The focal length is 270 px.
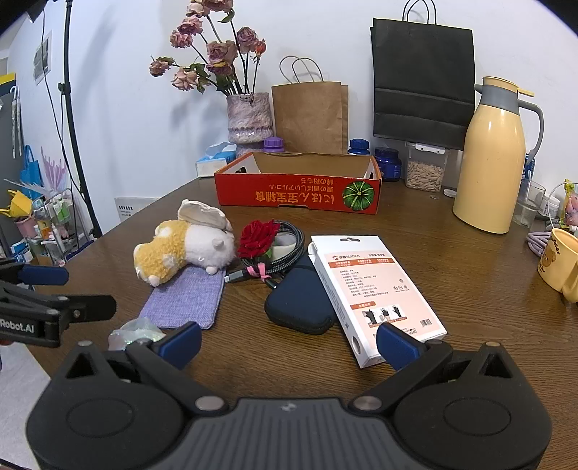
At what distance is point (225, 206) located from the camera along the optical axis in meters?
0.540

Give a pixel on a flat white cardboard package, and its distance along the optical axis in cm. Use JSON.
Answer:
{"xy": [375, 289], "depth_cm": 25.0}

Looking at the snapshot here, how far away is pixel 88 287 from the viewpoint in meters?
0.323

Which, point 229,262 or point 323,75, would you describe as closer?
point 229,262

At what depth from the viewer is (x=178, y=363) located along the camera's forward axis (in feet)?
0.335

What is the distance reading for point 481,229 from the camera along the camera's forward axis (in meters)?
0.425

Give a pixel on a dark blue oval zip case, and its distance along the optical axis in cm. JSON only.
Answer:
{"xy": [300, 304], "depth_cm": 26.0}

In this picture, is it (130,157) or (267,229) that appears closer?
(267,229)

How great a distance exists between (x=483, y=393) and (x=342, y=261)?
0.745 feet

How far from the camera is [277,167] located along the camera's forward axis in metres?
0.694

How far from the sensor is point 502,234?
1.375ft

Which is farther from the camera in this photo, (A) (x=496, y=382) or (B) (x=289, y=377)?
(B) (x=289, y=377)

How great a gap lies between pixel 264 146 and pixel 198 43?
49.2 cm

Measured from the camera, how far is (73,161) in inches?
46.39

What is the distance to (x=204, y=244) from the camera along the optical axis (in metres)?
0.318

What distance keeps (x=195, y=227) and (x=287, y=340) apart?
0.190m

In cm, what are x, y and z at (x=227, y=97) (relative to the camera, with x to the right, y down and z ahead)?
(-17.6, -45.9, 63.7)

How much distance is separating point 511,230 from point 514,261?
15.6 centimetres

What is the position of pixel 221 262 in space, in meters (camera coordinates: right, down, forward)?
(-0.085, 0.002, 0.326)
